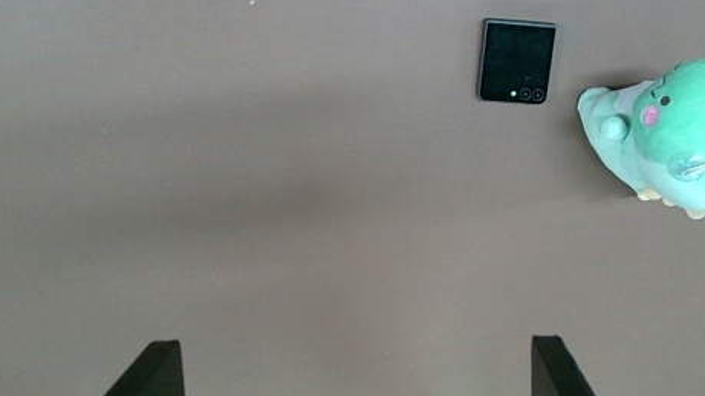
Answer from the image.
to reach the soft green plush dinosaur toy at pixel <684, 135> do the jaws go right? Yes
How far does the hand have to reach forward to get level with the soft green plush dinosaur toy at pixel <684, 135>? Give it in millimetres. 300
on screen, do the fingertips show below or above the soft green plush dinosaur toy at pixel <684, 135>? Below
